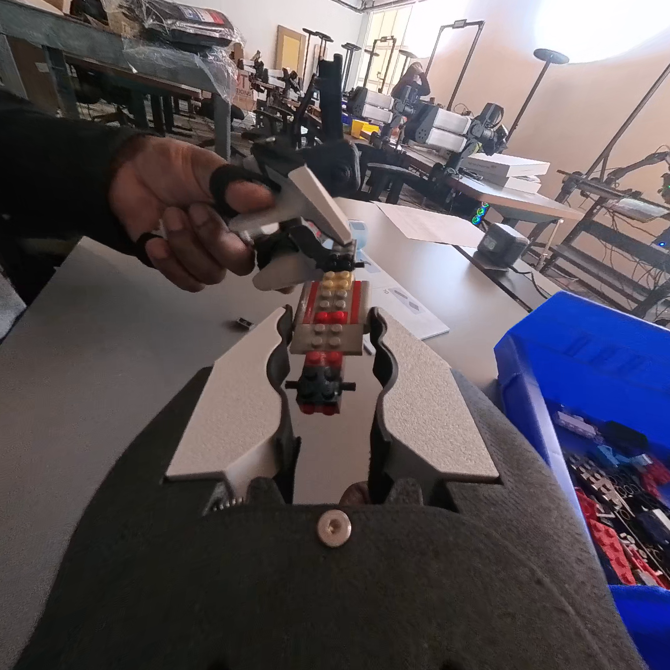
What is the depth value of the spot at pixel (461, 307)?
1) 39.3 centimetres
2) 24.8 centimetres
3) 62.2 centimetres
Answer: 1)
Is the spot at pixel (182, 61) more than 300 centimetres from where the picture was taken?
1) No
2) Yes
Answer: 1)
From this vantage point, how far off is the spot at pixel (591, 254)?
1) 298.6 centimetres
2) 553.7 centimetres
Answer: 1)
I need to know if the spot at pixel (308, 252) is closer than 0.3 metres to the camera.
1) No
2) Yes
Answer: 2)
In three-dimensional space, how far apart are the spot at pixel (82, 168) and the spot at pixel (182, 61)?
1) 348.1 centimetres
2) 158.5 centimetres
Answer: 2)
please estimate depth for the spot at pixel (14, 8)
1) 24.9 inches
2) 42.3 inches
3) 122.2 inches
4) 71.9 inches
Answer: 2)
